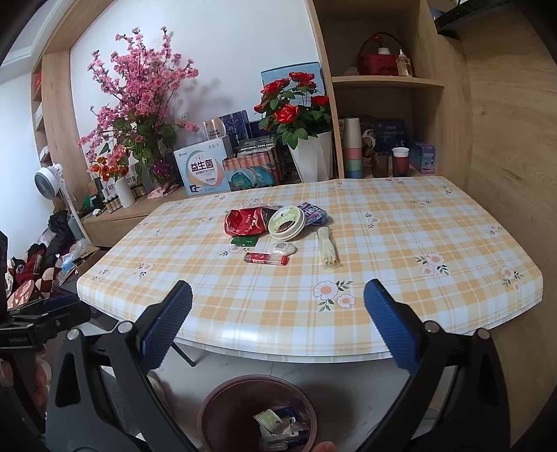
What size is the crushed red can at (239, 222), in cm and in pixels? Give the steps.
True span ≈ 10.4 cm
Opposite edges: (224, 224), (269, 220)
Span in the image = √((269 - 224)² + (224 - 220)²) = 45 px
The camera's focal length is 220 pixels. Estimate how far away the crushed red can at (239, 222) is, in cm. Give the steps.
Depth = focal length · true span / span in the image = 220 · 10.4 / 45 = 50.8 cm
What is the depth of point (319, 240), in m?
0.430
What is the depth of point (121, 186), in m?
1.090
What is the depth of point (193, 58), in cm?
87.1
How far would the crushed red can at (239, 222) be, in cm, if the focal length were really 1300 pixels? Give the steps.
Depth = focal length · true span / span in the image = 1300 · 10.4 / 45 = 300.4 cm
